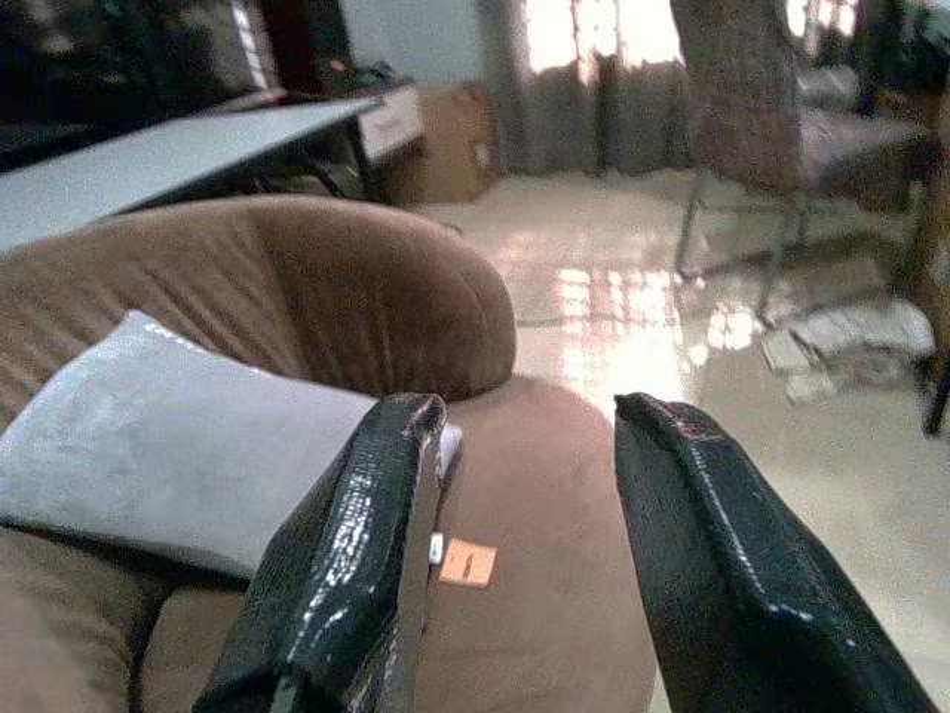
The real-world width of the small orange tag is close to five centimetres.
